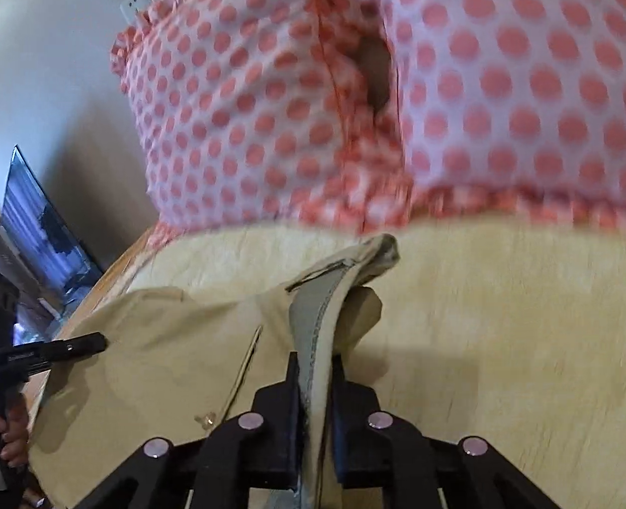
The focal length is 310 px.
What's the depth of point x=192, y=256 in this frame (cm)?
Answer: Looks like 44.3 cm.
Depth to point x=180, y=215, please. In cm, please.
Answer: Around 50.6 cm.
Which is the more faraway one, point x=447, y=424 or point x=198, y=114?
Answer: It's point x=198, y=114.
